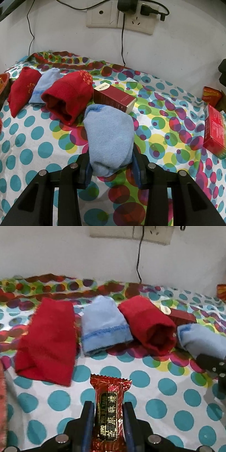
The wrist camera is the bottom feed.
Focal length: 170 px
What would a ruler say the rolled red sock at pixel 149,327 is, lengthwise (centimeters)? 9.2 centimeters.
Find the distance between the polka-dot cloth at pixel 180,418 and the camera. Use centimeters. 16.0 centimeters.
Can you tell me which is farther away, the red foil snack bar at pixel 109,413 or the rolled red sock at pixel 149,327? The rolled red sock.
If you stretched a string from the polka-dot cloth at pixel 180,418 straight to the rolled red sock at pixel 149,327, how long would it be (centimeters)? 10.6 centimeters.
